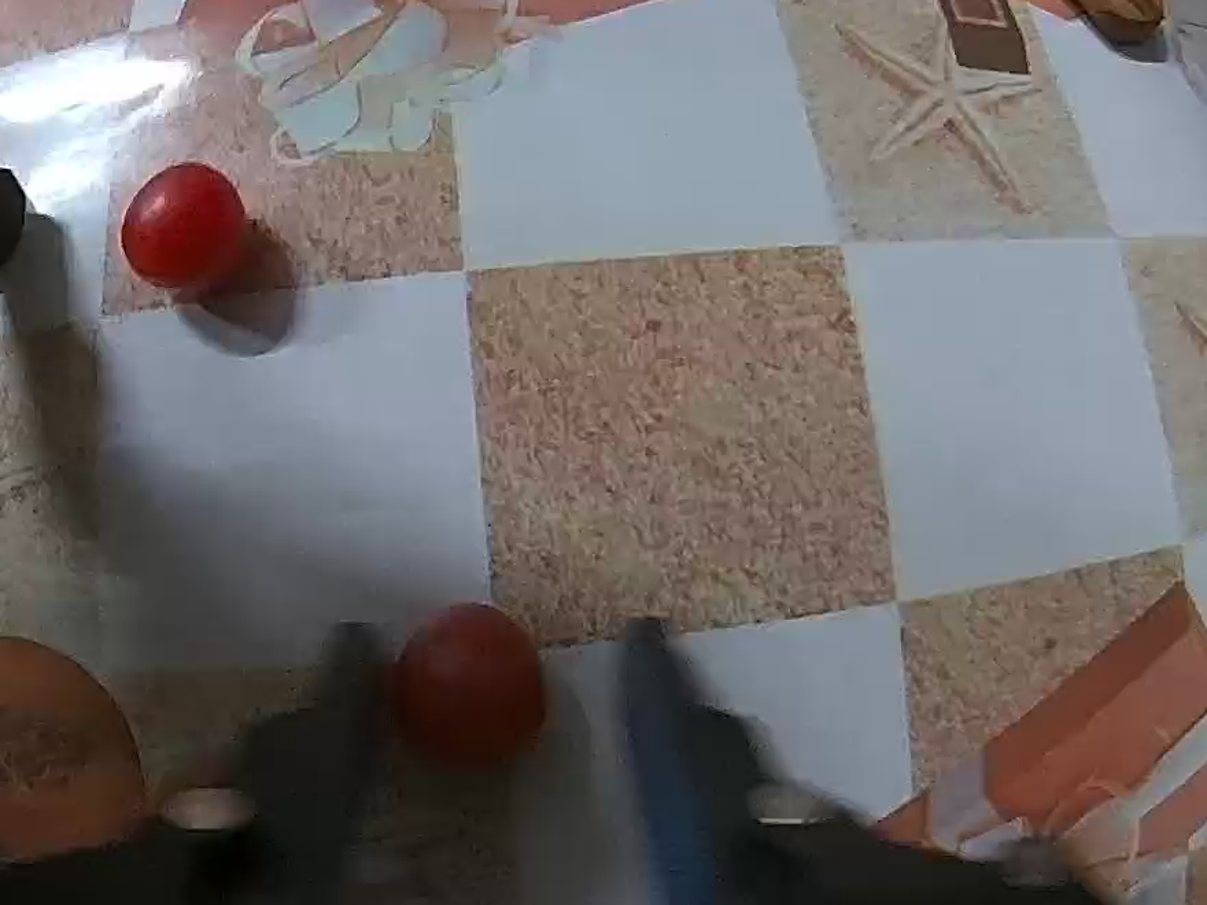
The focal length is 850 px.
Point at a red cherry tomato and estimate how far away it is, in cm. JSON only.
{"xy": [471, 683], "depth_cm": 11.0}
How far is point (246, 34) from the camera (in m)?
0.149
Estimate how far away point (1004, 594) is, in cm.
12.3
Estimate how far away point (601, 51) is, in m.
0.146
